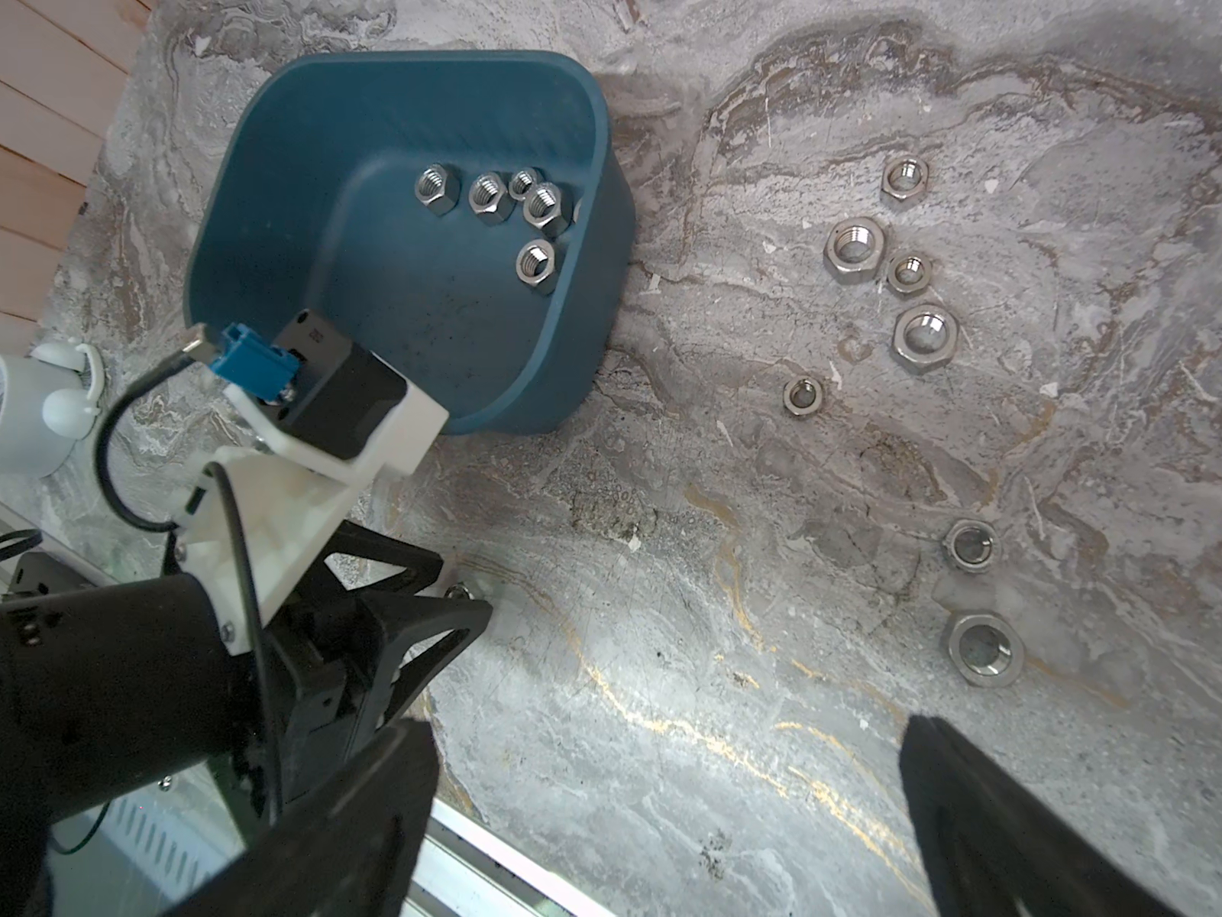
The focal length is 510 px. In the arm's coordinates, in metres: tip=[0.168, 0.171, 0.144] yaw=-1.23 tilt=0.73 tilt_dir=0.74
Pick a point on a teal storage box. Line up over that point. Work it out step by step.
Teal storage box: at (349, 238)
Going straight down, the gripper lands at: (778, 641)
Gap right in the picture ≈ -0.271 m
Gap up in the picture ≈ 0.228 m
Picture right, in the arm's axes = (cos(yaw), sin(yaw)) = (cos(-1.23), sin(-1.23)) = (0.334, -0.942)
Picture up, in the arm's axes = (-sin(yaw), cos(yaw)) = (0.942, 0.334)
Move = gap right × picture right + gap up × picture up = -0.271 × (0.334, -0.942) + 0.228 × (0.942, 0.334) = (0.124, 0.331) m
Target = tip + move = (0.168, 0.171) + (0.124, 0.331) = (0.292, 0.502) m
Distance to move = √(0.124² + 0.331²) = 0.353 m
Already lined up (within 0.02 m)? 0.353 ≥ 0.02, so no
